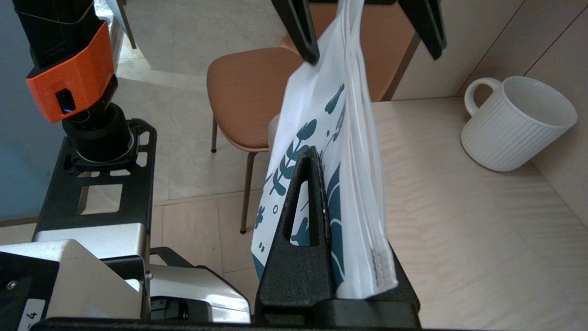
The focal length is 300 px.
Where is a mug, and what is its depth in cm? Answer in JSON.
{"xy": [514, 122], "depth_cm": 34.1}
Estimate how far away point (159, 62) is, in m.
1.65
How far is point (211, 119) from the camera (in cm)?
142.2
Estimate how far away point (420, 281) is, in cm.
29.7
